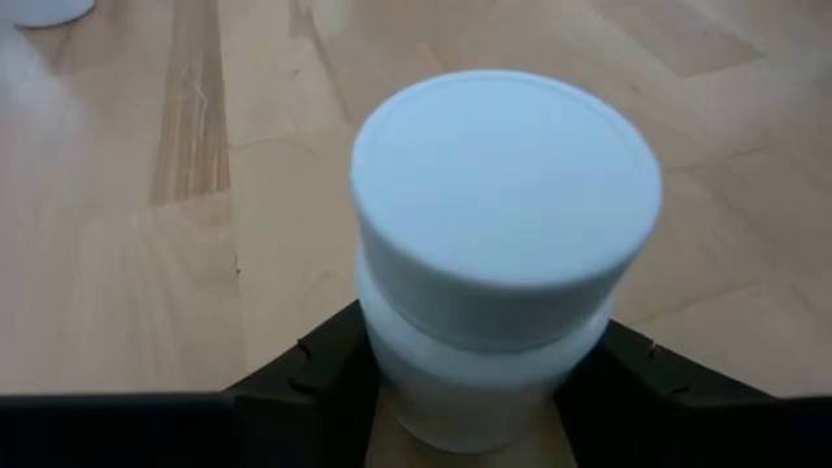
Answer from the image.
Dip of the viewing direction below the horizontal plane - 55 deg
